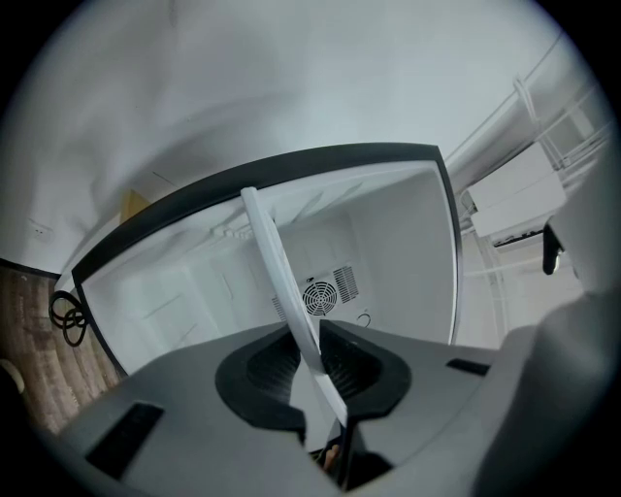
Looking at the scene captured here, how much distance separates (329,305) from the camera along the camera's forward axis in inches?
13.00

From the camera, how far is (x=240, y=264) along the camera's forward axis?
0.28 metres

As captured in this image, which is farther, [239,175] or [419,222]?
[419,222]

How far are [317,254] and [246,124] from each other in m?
0.31

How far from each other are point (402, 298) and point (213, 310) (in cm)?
40.0

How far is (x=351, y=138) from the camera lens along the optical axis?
355mm

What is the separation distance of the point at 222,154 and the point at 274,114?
141 millimetres

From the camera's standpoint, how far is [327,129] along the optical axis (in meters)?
0.31

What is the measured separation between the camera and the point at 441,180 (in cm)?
13.3

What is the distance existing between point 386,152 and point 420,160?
0.05 m

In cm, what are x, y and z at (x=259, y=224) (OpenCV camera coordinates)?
(-3.0, -1.4, 8.2)

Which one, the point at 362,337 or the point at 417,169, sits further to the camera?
the point at 417,169

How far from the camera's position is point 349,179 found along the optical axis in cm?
10.5

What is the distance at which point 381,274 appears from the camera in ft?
0.99

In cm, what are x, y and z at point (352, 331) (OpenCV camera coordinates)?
(2.6, 5.3, 8.3)

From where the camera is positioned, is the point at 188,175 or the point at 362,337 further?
the point at 188,175

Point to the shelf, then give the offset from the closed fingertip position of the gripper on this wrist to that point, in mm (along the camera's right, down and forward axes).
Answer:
[281, 282], offset (-25, -33, -26)

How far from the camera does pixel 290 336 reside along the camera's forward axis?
0.286 ft
